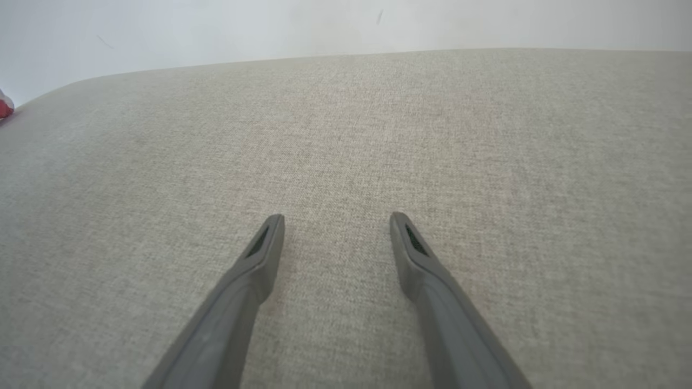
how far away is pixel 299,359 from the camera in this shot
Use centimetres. around 8 cm
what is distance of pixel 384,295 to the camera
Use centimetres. around 9 cm
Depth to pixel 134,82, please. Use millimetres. around 289 mm
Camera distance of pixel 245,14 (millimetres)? around 414 mm
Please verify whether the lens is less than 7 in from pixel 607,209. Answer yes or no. yes
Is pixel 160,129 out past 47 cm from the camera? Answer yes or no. no
